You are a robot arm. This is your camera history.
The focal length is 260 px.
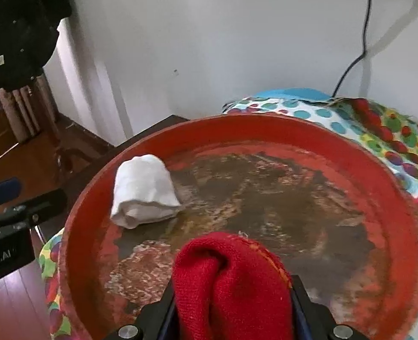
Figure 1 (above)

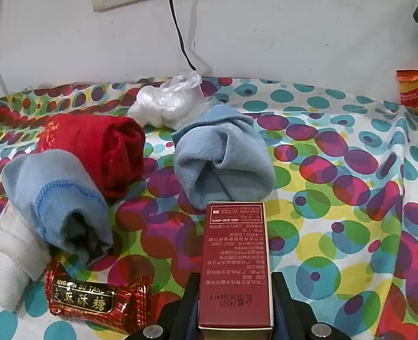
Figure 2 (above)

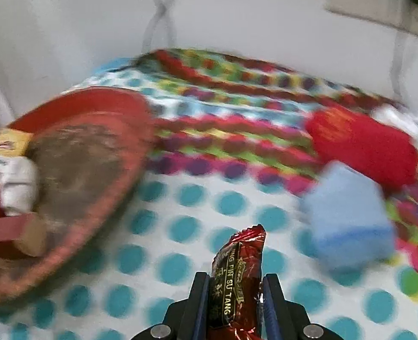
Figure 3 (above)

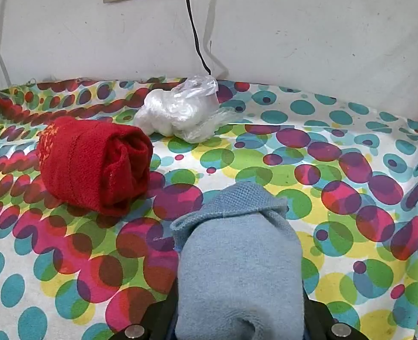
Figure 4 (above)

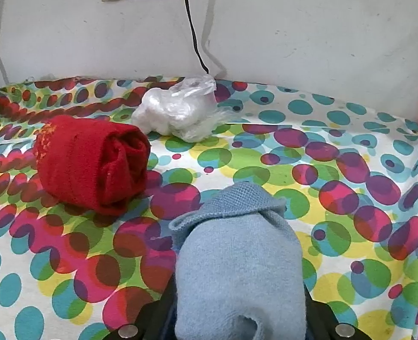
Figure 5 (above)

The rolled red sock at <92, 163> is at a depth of 14 cm.
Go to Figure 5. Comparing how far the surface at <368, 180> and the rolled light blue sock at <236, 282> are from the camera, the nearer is the rolled light blue sock at <236, 282>.
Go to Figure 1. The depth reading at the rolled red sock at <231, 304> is 8 cm.
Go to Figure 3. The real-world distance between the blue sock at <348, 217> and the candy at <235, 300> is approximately 9 cm.
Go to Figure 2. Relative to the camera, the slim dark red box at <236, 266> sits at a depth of 10 cm.
